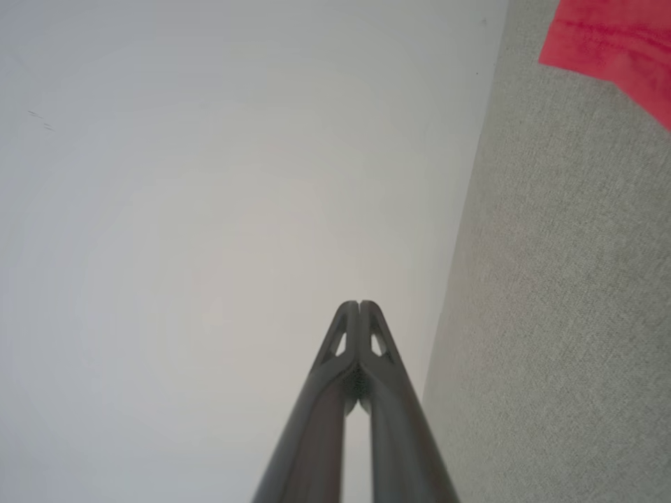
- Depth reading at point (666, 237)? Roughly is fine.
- ~13 cm
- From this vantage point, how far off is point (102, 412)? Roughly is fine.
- ~74 cm
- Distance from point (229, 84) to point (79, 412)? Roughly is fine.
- ~73 cm
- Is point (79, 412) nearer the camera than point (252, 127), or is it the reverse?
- Point (252, 127)
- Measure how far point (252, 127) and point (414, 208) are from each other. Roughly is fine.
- ~29 cm
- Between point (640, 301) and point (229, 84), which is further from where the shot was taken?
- Point (229, 84)
